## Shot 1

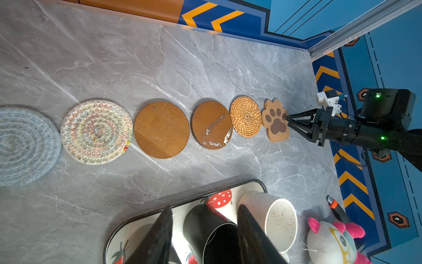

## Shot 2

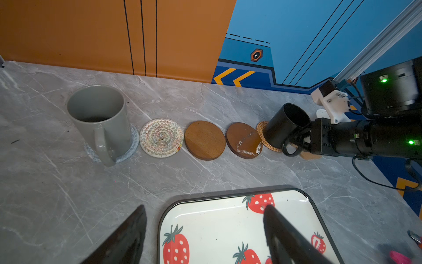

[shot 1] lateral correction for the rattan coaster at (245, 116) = right
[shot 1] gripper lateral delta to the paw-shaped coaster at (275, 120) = right 21.4 centimeters
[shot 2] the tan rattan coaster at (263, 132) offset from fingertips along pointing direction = 34.0 centimeters
